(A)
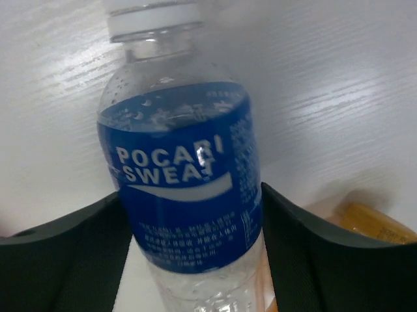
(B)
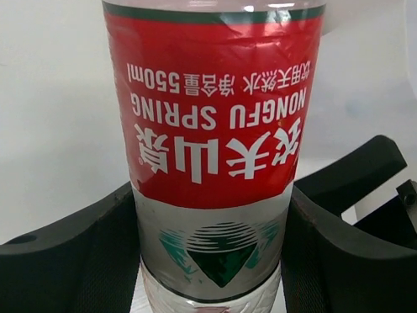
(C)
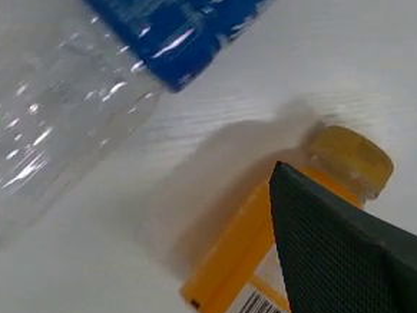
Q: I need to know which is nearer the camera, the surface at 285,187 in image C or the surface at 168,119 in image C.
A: The surface at 285,187 in image C.
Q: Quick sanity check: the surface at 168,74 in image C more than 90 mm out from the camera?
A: Yes.
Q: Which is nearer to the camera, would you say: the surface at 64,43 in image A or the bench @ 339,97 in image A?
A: The surface at 64,43 in image A.
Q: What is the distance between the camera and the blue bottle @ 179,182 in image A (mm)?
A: ~89 mm.
